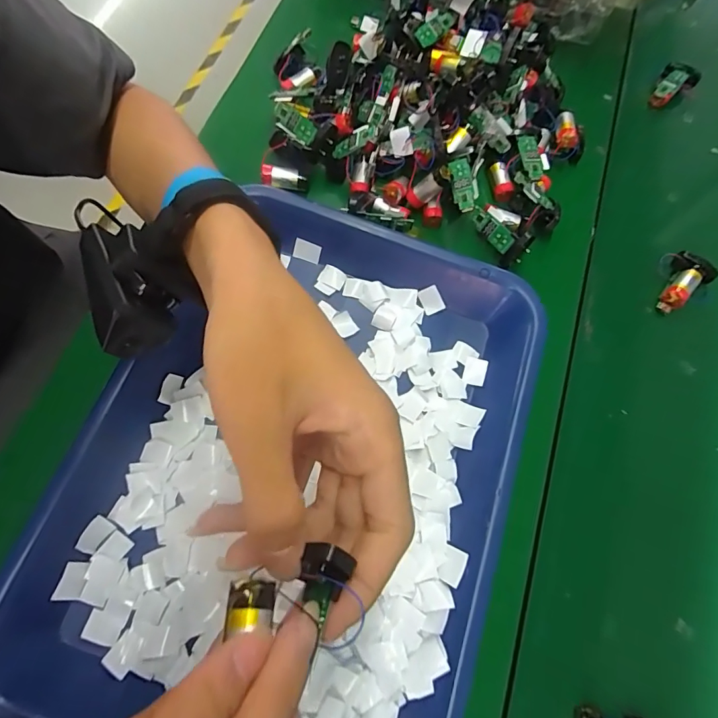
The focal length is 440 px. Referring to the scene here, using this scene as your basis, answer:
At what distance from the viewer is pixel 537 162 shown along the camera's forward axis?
0.352 meters

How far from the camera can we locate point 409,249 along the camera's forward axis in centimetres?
32.1

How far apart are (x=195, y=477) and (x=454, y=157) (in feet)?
0.971

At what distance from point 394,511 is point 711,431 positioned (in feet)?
0.982

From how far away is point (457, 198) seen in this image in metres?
0.336

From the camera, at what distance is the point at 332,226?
0.321m

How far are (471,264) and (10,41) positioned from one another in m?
0.281

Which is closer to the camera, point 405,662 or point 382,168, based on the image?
point 405,662

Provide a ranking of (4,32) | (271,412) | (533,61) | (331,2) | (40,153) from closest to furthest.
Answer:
1. (271,412)
2. (4,32)
3. (40,153)
4. (533,61)
5. (331,2)

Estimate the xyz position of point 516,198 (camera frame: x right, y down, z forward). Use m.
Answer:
(0.131, -0.135, 0.370)

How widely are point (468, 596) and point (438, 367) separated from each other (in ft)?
0.475

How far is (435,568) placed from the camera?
0.867ft

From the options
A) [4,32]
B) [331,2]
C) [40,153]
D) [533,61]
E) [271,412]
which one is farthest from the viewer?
[331,2]

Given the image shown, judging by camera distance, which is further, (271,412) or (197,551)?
(197,551)

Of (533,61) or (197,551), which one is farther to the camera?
(533,61)

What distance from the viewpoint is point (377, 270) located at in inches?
13.10

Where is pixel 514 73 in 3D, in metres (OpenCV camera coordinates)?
(0.135, -0.248, 0.382)

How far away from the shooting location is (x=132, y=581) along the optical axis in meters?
0.261

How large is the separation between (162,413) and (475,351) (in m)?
0.222

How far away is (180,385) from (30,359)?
4.85 inches

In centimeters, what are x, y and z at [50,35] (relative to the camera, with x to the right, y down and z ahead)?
(-15.8, -16.6, 22.2)

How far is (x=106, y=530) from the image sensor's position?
0.266m

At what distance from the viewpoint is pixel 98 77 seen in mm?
250
